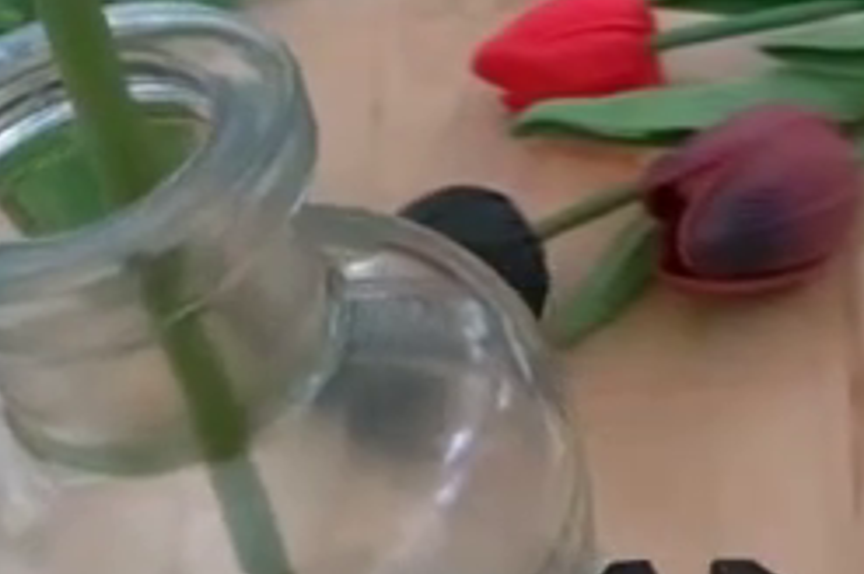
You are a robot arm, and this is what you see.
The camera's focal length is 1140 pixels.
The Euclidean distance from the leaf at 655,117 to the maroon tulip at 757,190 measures 1.7 inches.
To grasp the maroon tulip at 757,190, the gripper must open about 1.6 inches.
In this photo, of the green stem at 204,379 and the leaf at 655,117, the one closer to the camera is the green stem.
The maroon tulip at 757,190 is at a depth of 8.4 inches.
